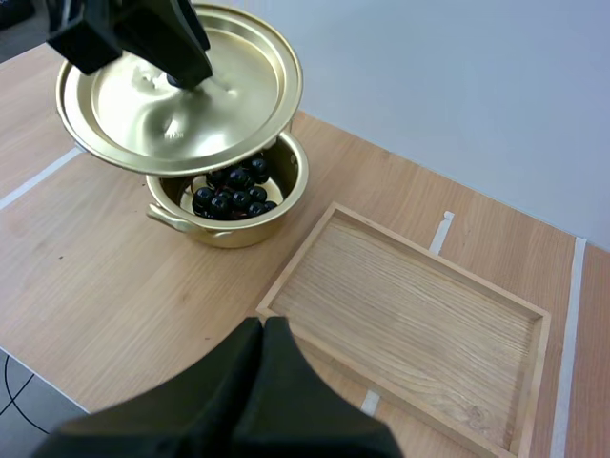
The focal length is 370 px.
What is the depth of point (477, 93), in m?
0.403
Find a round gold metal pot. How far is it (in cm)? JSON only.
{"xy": [287, 159], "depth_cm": 41.8}
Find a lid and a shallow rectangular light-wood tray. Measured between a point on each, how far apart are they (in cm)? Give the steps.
Lid: at (143, 124), depth ≈ 25.1 cm
Shallow rectangular light-wood tray: at (450, 347), depth ≈ 36.0 cm
Offset across the image ≈ 31.4 cm
Depth offset = 36.0 − 25.1 = 10.9 cm
Distance = √(offset across the image² + depth offset²) = √(31.4² + 10.9²) = 33.2 cm
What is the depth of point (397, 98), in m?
0.457
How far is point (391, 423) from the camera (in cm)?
32.3
